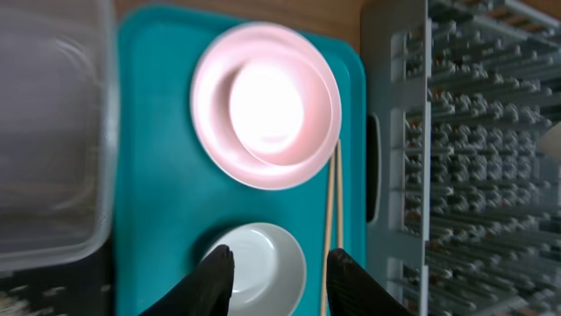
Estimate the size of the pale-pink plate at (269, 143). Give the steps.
Real size ≈ 18.6 cm
Edge pixels: (266, 23), (266, 189)
Size in the image = 189 - 23 = 166 px
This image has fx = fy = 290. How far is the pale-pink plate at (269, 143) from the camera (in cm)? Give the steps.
Distance = focal length × real size / size in the image = 290 × 18.6 / 166 = 32.5 cm
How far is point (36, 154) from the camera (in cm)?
24.6
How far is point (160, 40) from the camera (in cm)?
28.9
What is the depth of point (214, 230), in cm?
31.6
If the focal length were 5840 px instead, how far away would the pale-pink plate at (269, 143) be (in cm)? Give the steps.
Distance = focal length × real size / size in the image = 5840 × 18.6 / 166 = 654.4 cm
